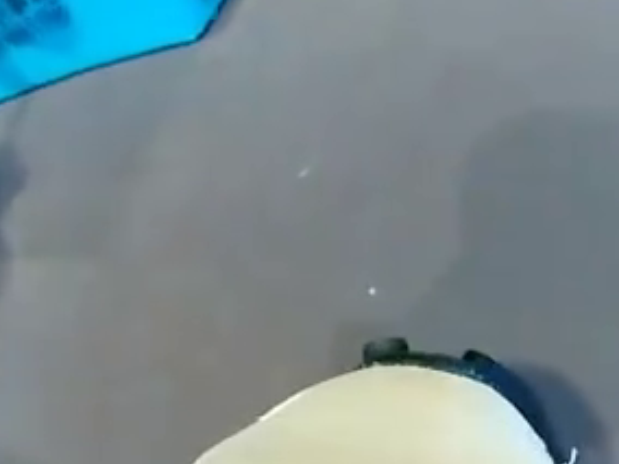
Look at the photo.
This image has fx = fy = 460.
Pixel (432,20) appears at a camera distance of 21.9 cm.
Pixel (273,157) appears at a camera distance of 20.1 cm.
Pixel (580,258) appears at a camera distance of 14.4 cm.
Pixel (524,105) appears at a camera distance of 18.0 cm.
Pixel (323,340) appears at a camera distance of 15.8 cm.
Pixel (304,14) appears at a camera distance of 24.8 cm.
